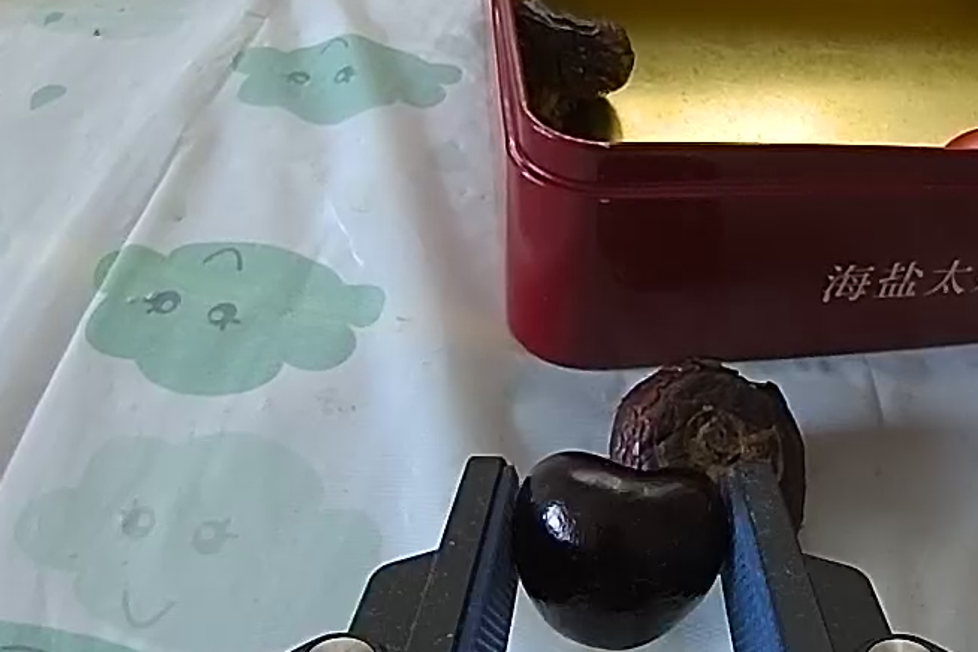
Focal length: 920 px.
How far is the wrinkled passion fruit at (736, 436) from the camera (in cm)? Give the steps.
True size ≈ 3.1 cm
Opposite edges: (622, 398), (805, 459)
Apparent size = √((805 − 622)² + (459 − 398)²) = 193 px
Distance = focal length × true size ÷ apparent size = 920 × 3.1 ÷ 193 = 14.8 cm
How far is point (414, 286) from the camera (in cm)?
19.0
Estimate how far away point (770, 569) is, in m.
0.10
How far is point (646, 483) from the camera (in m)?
0.11
